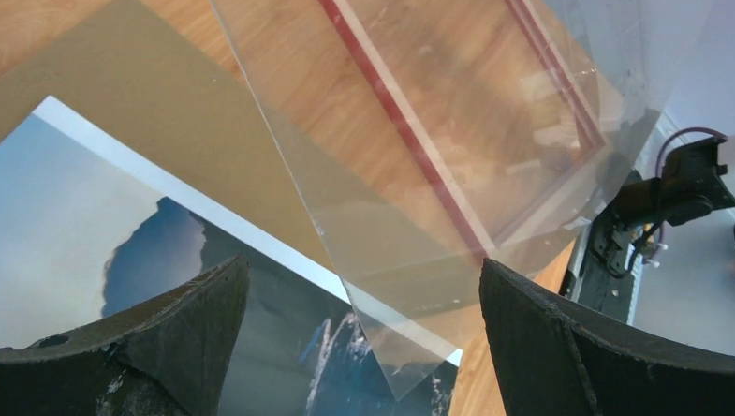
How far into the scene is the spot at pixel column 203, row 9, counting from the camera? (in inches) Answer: approx. 14.5 in
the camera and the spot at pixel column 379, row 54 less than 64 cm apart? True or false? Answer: true
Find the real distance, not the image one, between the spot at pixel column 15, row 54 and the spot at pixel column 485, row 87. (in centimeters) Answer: approx. 47.9 cm
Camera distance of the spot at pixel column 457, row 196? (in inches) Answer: approx. 17.6 in
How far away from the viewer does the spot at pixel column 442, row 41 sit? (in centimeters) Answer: approx. 51.7 cm
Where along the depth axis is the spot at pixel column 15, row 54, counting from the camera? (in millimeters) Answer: approx. 288 mm
